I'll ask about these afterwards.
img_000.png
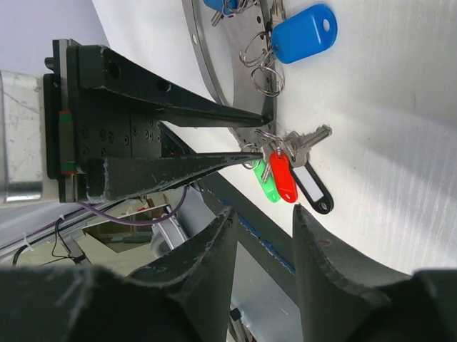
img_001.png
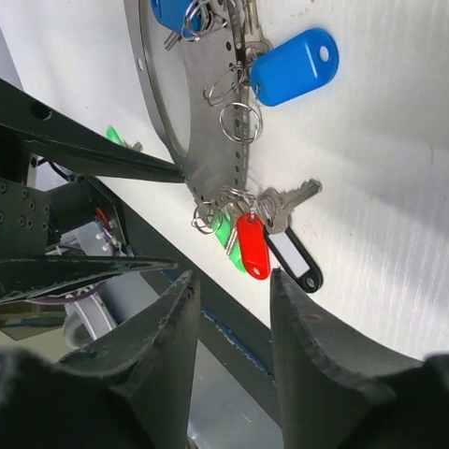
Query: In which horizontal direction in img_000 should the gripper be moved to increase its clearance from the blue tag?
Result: left
